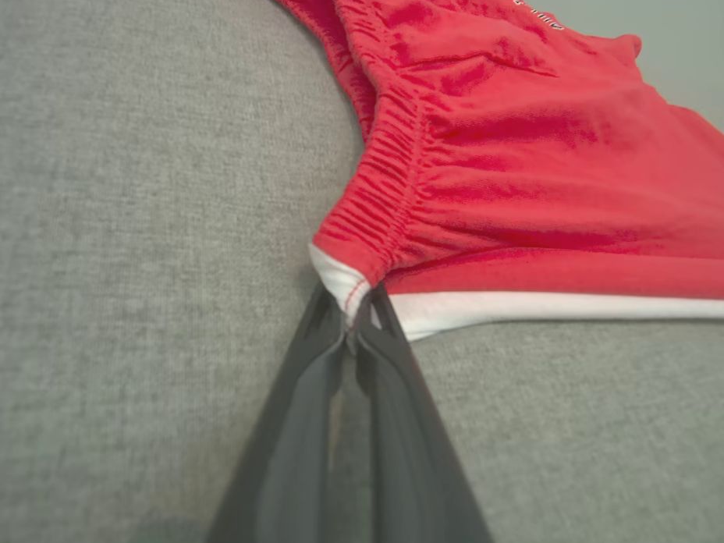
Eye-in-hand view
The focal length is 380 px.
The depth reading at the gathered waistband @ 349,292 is 4 inches.
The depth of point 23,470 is 2 inches.
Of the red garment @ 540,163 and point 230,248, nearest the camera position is point 230,248.
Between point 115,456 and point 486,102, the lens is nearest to point 115,456.
